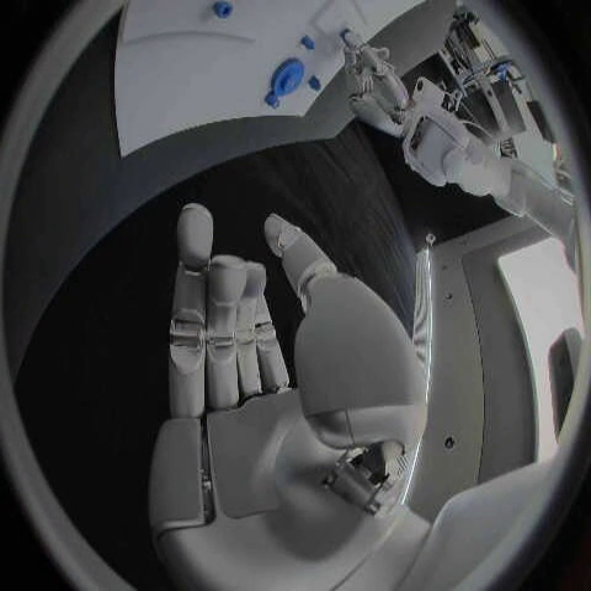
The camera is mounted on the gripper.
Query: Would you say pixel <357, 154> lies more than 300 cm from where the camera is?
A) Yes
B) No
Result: B
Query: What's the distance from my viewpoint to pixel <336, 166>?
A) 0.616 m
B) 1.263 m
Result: B
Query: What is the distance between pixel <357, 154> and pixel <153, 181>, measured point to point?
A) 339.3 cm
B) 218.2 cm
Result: B
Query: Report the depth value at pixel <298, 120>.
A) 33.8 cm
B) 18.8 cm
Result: A
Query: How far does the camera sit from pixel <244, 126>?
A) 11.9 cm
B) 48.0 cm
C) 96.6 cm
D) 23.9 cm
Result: D
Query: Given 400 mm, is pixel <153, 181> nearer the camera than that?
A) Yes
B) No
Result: A
